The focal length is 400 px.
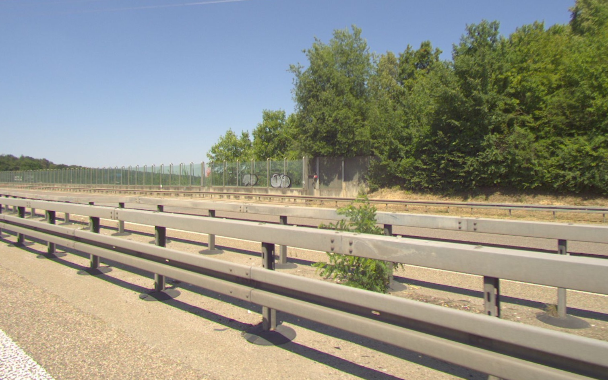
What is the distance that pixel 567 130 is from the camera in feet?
79.4

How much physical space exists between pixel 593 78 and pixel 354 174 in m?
16.4

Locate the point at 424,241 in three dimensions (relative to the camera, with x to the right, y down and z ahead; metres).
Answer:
(3.24, 1.33, 10.97)

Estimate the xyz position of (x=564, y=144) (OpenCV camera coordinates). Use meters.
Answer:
(15.70, -2.70, 24.46)

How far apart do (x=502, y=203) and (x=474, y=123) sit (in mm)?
5086

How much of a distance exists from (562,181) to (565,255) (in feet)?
56.8

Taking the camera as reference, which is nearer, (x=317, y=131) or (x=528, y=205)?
(x=528, y=205)

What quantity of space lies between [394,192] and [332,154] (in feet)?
18.5

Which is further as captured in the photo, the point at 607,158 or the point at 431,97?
the point at 431,97

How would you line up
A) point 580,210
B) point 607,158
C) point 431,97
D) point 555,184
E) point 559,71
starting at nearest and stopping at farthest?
point 580,210 < point 607,158 < point 555,184 < point 559,71 < point 431,97

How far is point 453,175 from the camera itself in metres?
27.5

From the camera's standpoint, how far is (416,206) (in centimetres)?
2466

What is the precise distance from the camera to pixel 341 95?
34.7m

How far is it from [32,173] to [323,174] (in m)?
70.3

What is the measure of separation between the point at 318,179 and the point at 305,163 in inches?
71.3

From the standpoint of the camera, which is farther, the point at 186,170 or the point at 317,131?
the point at 186,170

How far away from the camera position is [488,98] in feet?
79.5

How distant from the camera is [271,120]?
1533 inches

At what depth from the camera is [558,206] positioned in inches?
793

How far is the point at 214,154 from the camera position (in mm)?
43930

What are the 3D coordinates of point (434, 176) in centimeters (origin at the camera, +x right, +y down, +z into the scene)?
(885, -89, 2755)

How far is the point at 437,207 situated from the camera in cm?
2389

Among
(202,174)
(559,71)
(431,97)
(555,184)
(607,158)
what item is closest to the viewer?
(607,158)
